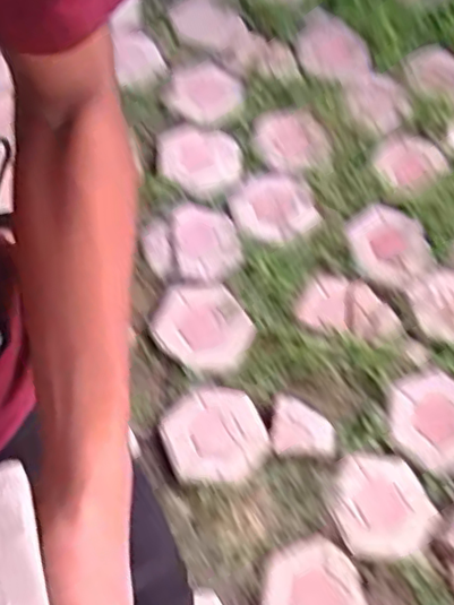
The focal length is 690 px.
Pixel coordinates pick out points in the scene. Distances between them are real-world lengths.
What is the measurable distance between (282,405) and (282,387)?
0.144 feet

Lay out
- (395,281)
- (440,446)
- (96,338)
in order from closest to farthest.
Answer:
(96,338)
(440,446)
(395,281)

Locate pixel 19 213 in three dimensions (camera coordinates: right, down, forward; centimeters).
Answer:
(-12.7, -5.5, 42.1)

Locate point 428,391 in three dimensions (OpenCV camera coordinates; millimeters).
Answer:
(424, 189, 1456)

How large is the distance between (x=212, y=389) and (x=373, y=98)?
908 mm

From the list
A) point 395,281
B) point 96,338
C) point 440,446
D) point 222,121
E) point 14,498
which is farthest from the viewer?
point 222,121

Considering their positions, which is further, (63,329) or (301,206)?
(301,206)

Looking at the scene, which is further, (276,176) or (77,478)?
(276,176)

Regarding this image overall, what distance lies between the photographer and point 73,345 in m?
0.375

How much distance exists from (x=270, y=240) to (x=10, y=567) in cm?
132.3

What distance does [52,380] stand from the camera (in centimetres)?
37.7

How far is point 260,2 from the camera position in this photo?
6.329ft

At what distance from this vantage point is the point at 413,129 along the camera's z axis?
1.766 m

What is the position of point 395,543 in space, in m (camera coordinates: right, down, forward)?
(0.315, 0.451, 1.280)

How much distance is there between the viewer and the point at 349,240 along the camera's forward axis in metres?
1.621

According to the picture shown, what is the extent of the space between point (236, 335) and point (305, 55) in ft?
2.748

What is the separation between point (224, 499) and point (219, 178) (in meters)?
0.779

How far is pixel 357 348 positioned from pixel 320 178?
0.452 meters

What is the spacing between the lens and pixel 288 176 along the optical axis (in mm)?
1661

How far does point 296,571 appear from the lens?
1237 mm

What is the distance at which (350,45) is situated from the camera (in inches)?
72.91

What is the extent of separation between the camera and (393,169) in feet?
5.587

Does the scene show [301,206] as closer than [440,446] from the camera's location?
No
